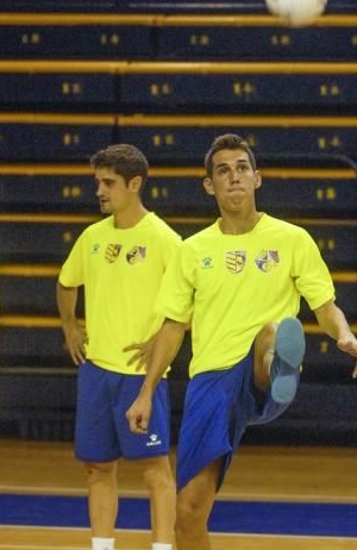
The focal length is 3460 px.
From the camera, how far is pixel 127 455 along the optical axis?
48.8ft

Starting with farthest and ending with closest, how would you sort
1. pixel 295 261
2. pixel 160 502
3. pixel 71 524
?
pixel 71 524 > pixel 160 502 > pixel 295 261

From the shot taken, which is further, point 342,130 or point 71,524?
point 342,130

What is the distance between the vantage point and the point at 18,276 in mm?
26101

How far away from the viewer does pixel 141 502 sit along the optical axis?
20.0m

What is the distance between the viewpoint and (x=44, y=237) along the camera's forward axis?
2620 centimetres

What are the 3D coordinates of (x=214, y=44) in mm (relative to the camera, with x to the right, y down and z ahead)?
(277, -1760, 26516)

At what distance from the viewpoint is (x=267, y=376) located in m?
12.4

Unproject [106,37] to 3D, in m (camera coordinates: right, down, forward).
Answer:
(-0.55, -1.82, 26.57)

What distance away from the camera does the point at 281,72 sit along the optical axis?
2617 cm

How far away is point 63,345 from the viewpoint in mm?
25623

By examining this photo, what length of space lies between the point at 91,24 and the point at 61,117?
2.50 ft

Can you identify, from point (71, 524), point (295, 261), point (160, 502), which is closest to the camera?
point (295, 261)

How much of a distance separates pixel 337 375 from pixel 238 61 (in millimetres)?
2661

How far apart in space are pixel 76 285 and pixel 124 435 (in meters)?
0.95

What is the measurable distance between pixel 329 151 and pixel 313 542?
9.00 metres

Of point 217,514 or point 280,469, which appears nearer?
point 217,514

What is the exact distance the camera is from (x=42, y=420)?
25.4 metres

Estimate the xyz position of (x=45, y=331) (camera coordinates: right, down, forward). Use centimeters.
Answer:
(-99, 42, 2583)

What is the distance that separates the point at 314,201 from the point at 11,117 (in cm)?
266

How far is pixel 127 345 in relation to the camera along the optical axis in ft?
48.7

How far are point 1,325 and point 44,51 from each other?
2.31 meters

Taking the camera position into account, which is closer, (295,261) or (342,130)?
(295,261)
